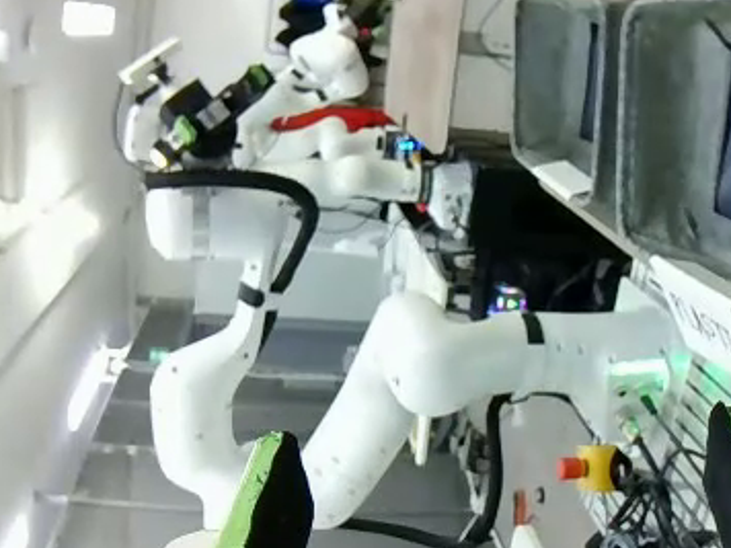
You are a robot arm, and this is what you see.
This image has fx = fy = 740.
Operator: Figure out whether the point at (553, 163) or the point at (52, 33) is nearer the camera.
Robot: the point at (553, 163)
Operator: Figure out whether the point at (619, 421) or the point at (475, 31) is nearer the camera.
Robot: the point at (619, 421)
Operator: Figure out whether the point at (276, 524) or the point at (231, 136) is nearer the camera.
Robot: the point at (276, 524)
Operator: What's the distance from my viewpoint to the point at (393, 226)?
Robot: 260.5 centimetres
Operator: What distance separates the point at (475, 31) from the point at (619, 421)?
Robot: 155.8 centimetres
